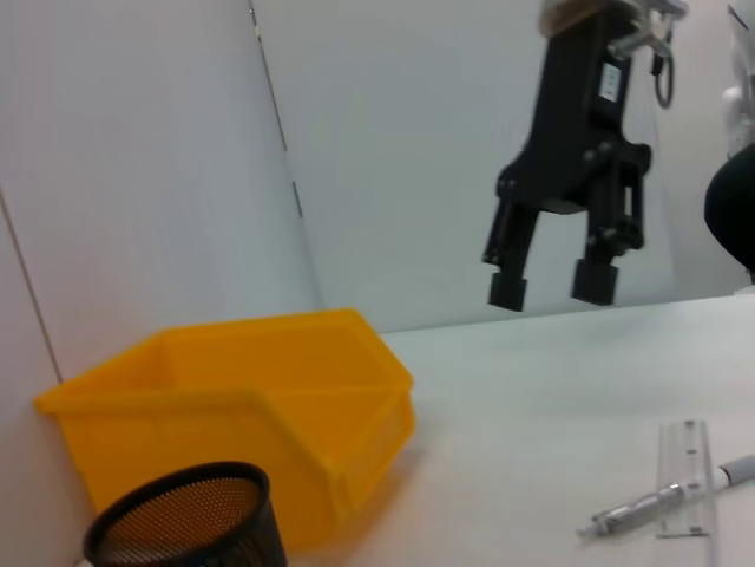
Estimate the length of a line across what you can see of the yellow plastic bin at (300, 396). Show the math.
True size ~ 23.8 cm
Edges: (73, 457), (413, 418)
Size in pixels = sqrt((413 - 73)**2 + (457 - 418)**2) = 342 px
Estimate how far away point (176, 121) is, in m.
0.669
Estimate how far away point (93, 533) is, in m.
0.323
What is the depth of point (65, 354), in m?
0.524
